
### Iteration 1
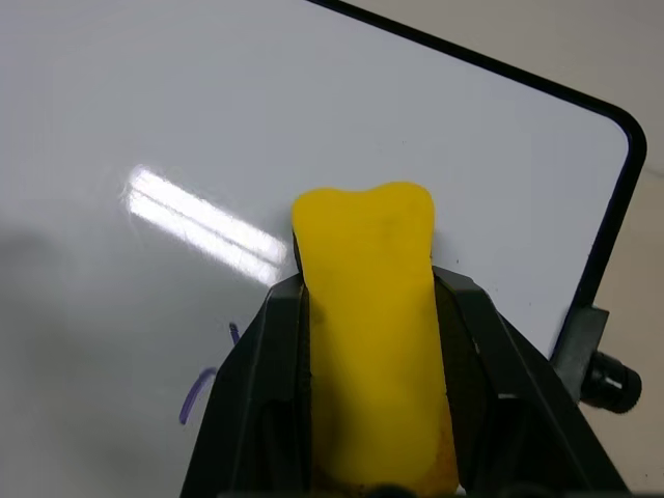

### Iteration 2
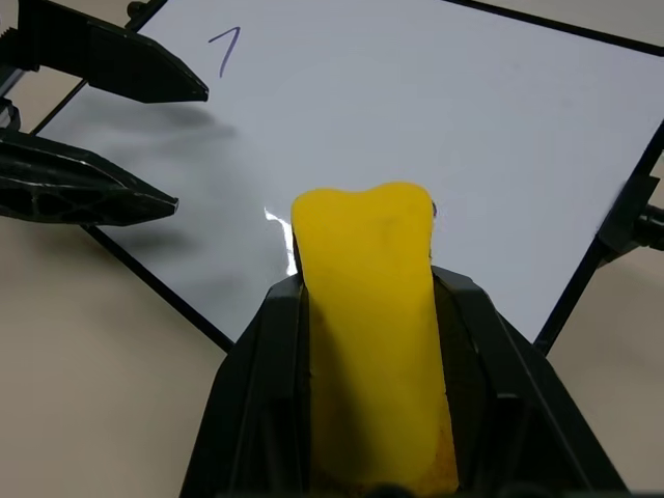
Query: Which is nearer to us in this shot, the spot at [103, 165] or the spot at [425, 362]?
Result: the spot at [425, 362]
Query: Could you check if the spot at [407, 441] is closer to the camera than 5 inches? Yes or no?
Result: yes
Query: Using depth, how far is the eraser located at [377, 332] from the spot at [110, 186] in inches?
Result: around 3.7 inches
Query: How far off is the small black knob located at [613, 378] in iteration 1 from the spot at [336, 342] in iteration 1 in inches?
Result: around 2.6 inches
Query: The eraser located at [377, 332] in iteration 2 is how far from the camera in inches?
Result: around 3.5 inches
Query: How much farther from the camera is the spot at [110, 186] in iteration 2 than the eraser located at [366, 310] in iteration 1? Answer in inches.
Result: 1.4 inches
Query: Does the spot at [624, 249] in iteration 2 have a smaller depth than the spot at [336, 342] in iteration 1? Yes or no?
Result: no
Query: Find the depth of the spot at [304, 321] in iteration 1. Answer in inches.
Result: around 3.3 inches
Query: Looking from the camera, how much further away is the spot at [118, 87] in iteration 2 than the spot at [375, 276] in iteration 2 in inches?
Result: around 3.7 inches
